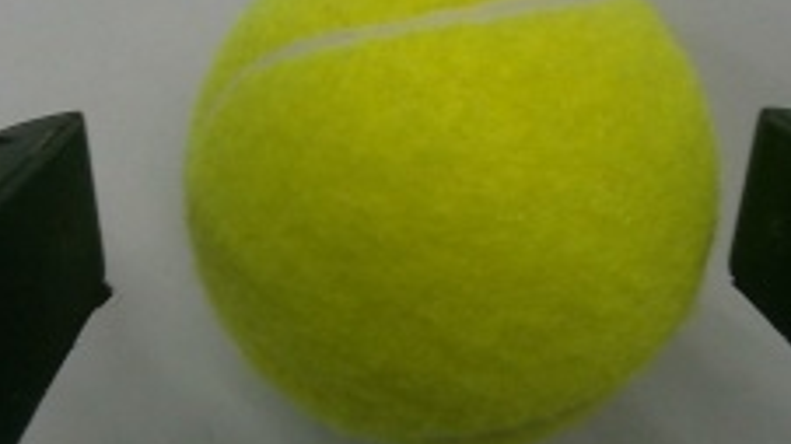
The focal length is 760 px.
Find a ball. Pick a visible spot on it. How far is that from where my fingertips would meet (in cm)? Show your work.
Where the fingertips would meet: at (423, 208), depth ≈ 11.2 cm
Ball: at (456, 180), depth ≈ 7.1 cm
Forward = object depth - fingertip depth = 7.1 - 11.2 = -4.1 cm
Right of the fingertips ≈ 0.0 cm
Down from the fingertips ≈ -0.5 cm
Total distance = sqrt(forward^2 + right^2 + down^2) = sqrt((-4.1)^2 + 0.0^2 + (-0.5)^2) = 4.1 cm
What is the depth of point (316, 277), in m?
0.075
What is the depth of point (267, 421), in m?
0.125
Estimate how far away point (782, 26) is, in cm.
14.2
